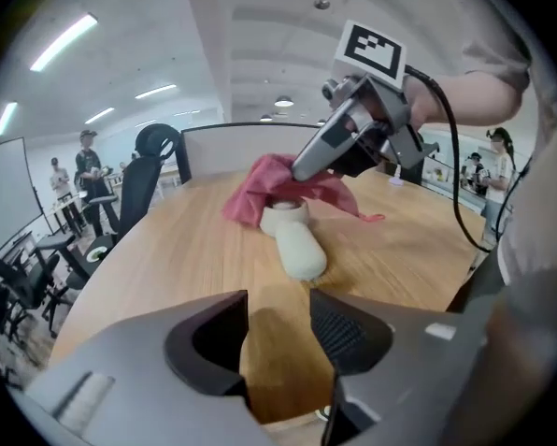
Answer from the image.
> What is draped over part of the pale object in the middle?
A reddish-pink cloth.
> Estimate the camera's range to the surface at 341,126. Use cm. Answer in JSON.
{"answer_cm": 11.6}
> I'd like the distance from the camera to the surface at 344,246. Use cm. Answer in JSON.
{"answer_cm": 18.1}
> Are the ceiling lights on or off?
The ceiling lights are on.
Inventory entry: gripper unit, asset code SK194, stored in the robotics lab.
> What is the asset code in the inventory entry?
The asset code is SK194.
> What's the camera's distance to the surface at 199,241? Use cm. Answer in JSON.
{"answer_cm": 18.7}
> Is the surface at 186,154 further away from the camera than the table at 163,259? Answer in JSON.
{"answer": true}
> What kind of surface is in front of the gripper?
It is a light brown wooden tabletop.
